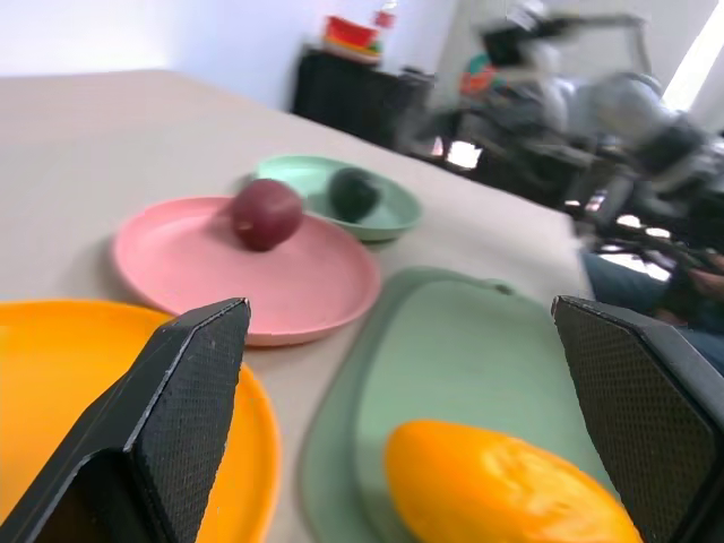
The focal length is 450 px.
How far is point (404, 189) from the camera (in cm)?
53.7
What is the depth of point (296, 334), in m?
0.269
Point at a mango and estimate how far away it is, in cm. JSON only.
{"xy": [509, 487], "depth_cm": 17.0}
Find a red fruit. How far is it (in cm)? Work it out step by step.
Location: (267, 212)
Opposite edges: (239, 239), (291, 187)
Apparent size = sqrt((291 - 239)^2 + (239 - 187)^2) = 74 px
True size: about 6.4 cm
Distance = focal length * true size / apparent size = 450 * 6.4 / 74 = 38.9 cm
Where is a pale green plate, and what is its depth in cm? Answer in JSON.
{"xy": [390, 214], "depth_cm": 51.3}
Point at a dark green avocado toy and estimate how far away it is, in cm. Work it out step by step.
Location: (354, 192)
Opposite edges: (330, 181), (373, 208)
Apparent size = sqrt((373 - 330)^2 + (208 - 181)^2) = 51 px
True size: about 5.3 cm
Distance = focal length * true size / apparent size = 450 * 5.3 / 51 = 46.8 cm
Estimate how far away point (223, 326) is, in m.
0.086
